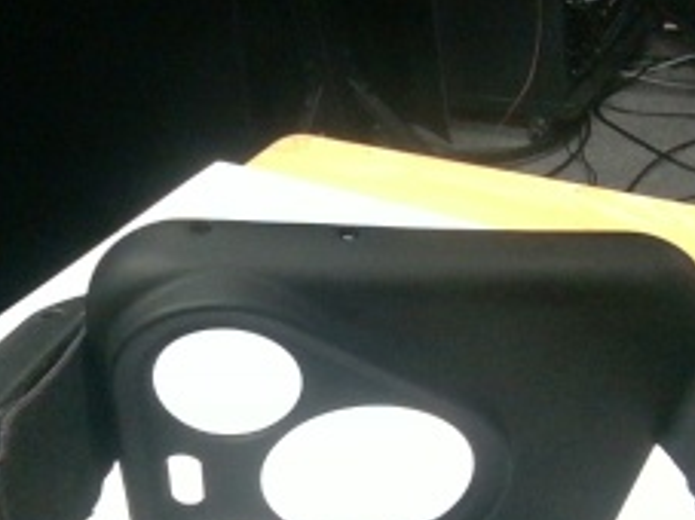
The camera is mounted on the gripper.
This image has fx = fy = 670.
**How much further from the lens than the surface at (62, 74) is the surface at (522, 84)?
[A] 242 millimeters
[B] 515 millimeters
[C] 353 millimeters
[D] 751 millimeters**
[B]

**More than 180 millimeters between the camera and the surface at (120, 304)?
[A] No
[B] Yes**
[A]

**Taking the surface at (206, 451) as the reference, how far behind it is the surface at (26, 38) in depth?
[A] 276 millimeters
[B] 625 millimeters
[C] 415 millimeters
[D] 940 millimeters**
[D]

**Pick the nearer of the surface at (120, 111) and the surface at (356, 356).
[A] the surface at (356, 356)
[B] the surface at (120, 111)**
[A]

